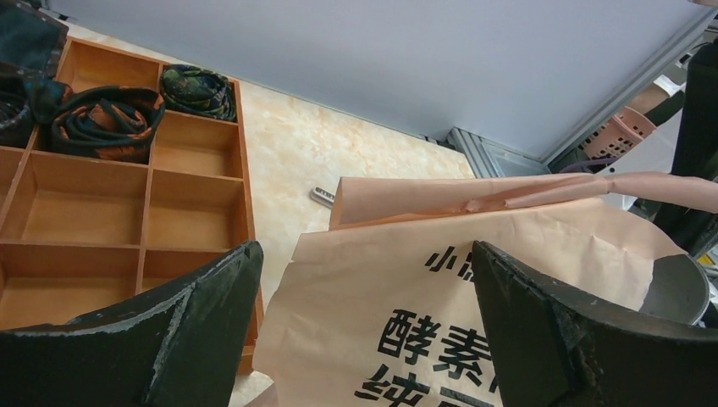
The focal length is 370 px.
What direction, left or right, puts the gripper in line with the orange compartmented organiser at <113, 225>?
left
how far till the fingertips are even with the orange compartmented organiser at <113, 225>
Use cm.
11.1 cm
